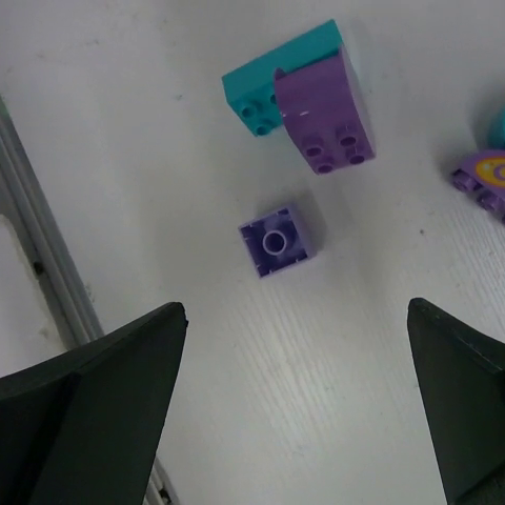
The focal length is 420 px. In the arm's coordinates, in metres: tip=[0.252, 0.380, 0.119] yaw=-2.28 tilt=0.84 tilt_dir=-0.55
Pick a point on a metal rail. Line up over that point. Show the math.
Metal rail: at (15, 210)
Where the gripper would land: (331, 280)
Error right in the picture ≈ -0.219 m
Error up in the picture ≈ 0.047 m
Picture right, in the arm's axes = (cos(yaw), sin(yaw)) = (cos(-2.28), sin(-2.28)) = (-0.651, -0.759)
Picture up, in the arm's axes = (-sin(yaw), cos(yaw)) = (0.759, -0.651)
Move = error right × picture right + error up × picture up = -0.219 × (-0.651, -0.759) + 0.047 × (0.759, -0.651) = (0.178, 0.136) m
Goal = tip + move = (0.252, 0.380) + (0.178, 0.136) = (0.430, 0.516) m
Length of the move = √(0.178² + 0.136²) = 0.224 m
Already lined up (within 0.02 m)? 0.224 ≥ 0.02, so no
